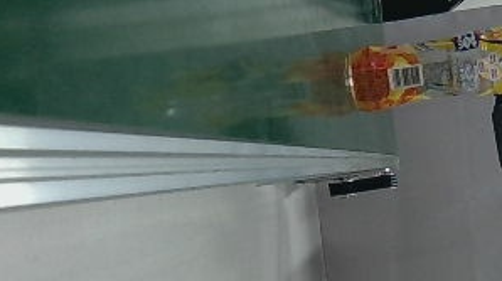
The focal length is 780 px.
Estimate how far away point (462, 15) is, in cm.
152.0
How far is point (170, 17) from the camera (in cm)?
28.4
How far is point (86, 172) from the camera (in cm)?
21.0
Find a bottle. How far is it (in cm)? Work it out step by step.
Location: (501, 61)
Endpoints: (455, 37), (465, 93)
Apparent size = √((465 − 455)² + (93 − 37)²) = 57 px
True size ≈ 6.2 cm
Depth = focal length × true size ÷ apparent size = 780 × 6.2 ÷ 57 = 84.8 cm
